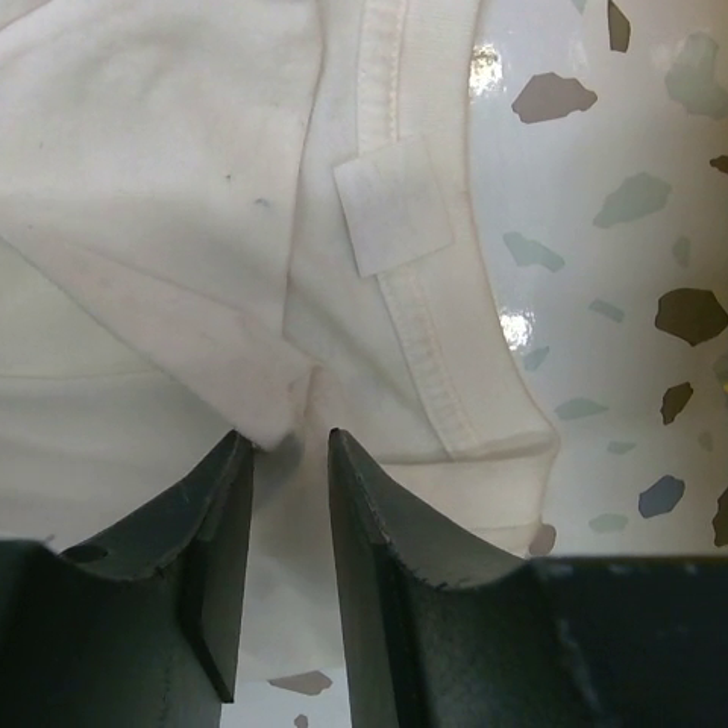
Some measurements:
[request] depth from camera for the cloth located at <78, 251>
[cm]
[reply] 15.9
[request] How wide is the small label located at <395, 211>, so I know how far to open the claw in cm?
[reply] 2.5
